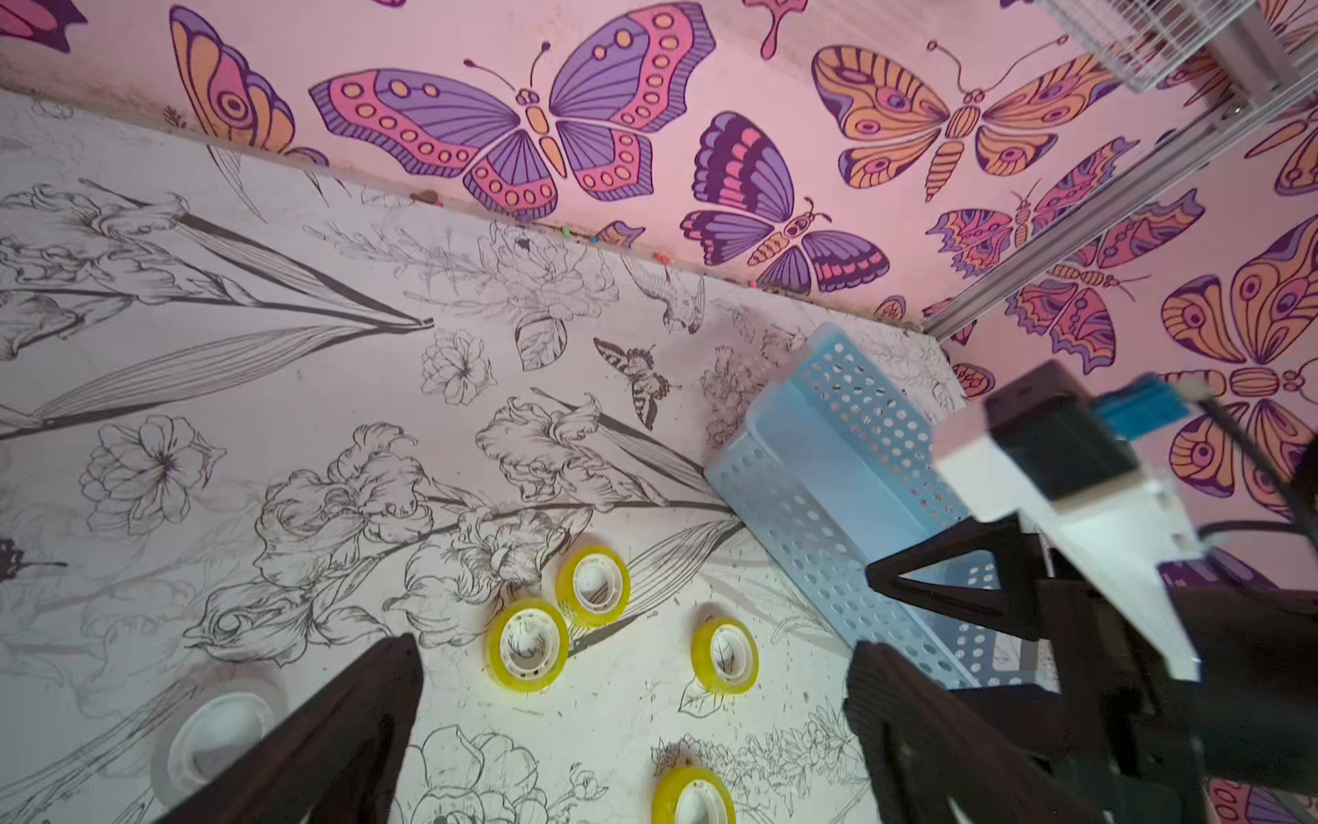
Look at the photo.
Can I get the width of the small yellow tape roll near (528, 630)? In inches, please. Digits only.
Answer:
1.9
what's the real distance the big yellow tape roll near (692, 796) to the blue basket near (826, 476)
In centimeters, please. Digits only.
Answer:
29.9
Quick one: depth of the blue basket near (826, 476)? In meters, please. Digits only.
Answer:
0.481
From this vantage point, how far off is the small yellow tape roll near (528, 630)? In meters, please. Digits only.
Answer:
0.293
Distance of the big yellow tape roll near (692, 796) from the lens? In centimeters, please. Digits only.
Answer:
28.5
